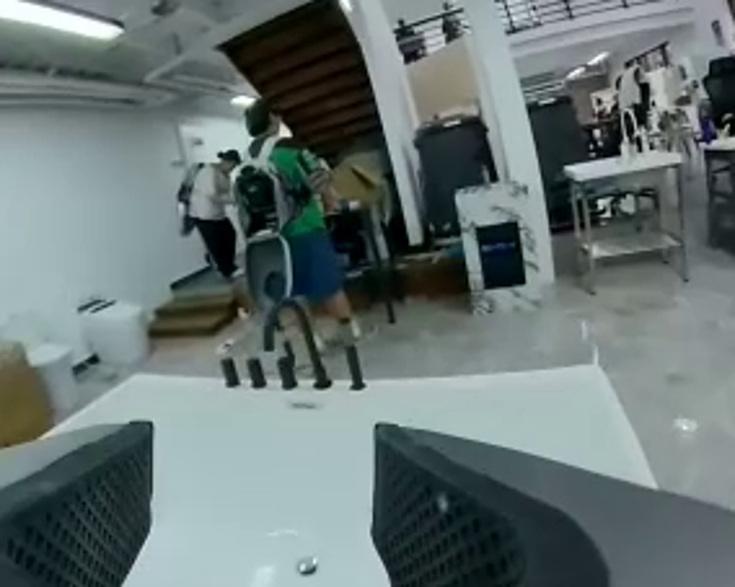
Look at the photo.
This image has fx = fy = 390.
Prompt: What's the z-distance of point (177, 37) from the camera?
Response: 2.923 metres

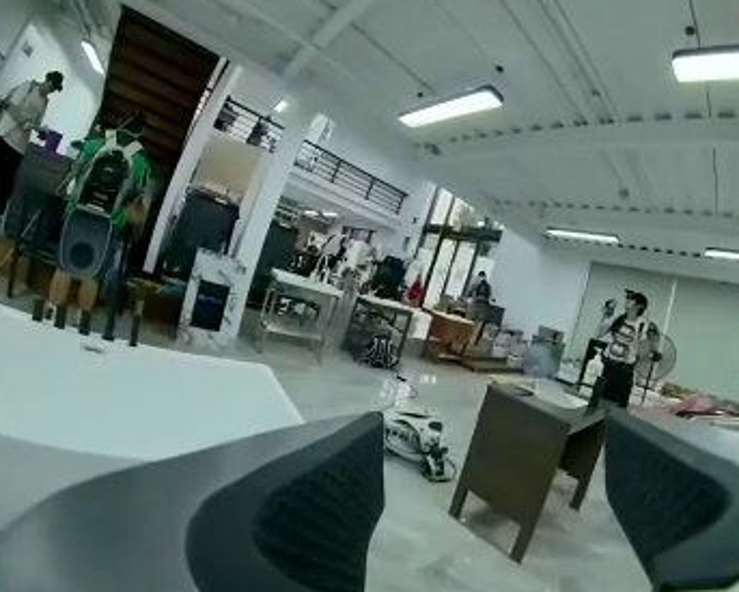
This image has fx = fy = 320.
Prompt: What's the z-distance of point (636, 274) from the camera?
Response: 3.776 metres

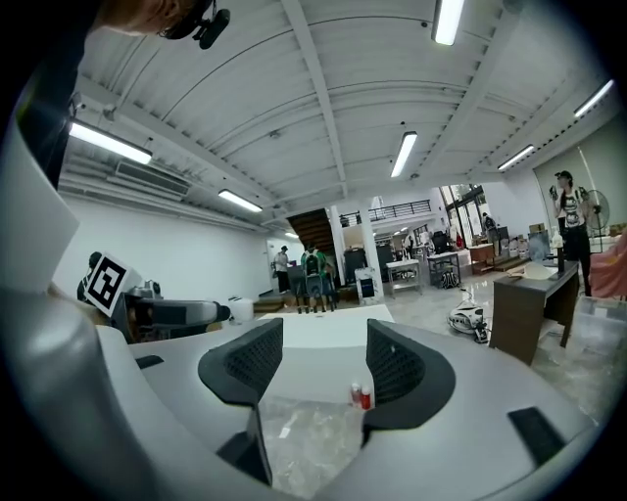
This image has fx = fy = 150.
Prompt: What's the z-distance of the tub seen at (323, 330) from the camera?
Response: 1.213 metres

